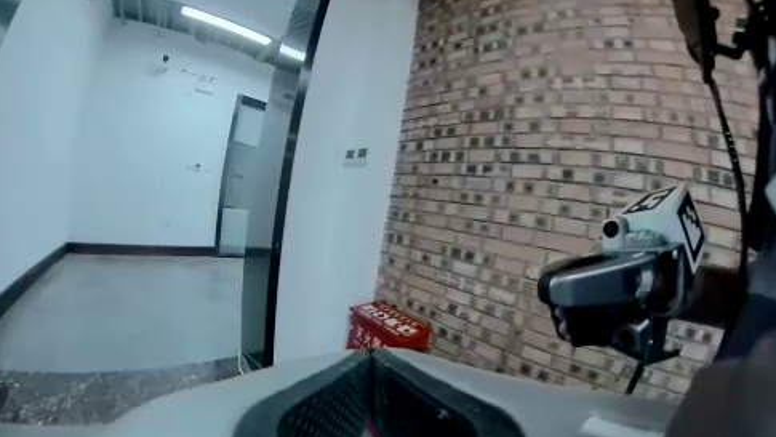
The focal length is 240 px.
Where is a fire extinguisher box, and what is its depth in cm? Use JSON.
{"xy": [376, 324], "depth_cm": 102.4}
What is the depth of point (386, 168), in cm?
125.4
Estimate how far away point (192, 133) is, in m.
3.021
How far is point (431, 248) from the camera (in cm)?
109.6
